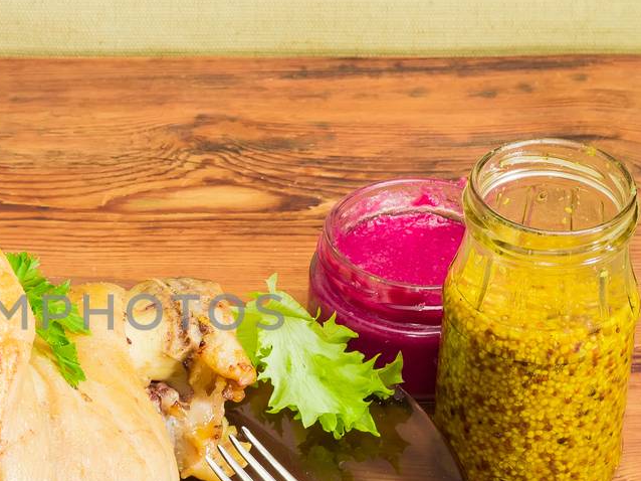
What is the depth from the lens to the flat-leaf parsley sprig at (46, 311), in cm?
95.7
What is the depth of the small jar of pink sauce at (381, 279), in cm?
105.6
